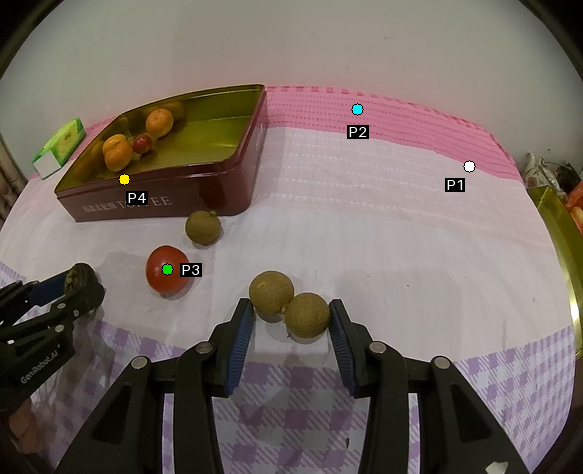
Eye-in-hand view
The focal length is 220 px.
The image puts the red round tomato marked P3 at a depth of 12 centimeters.
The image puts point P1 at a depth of 23 centimeters.
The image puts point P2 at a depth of 28 centimeters.
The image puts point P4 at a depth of 13 centimeters.
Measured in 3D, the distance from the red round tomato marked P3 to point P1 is 37 centimeters.
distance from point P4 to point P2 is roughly 31 centimeters
